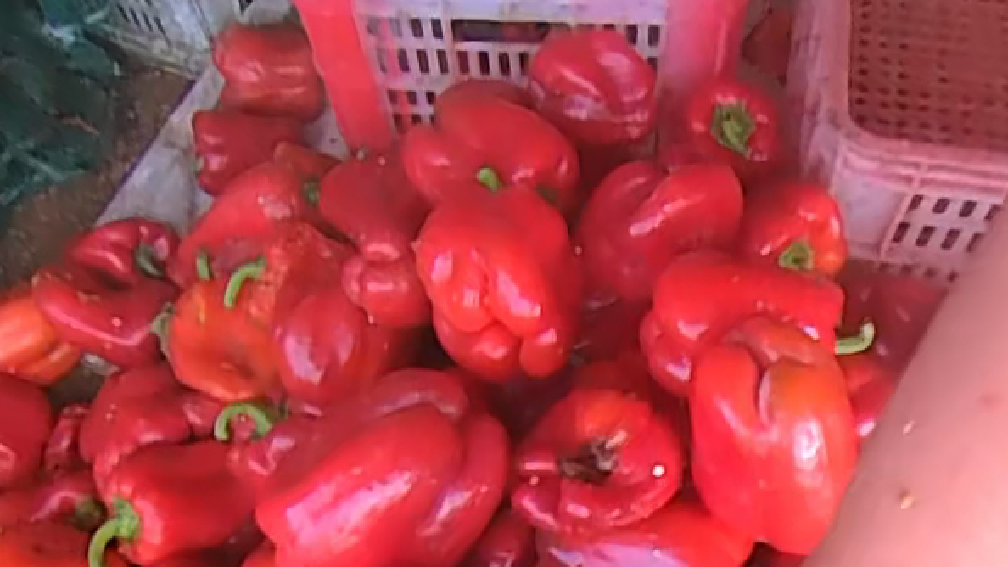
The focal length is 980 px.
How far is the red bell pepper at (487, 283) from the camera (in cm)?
57.4
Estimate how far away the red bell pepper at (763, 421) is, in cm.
46.6
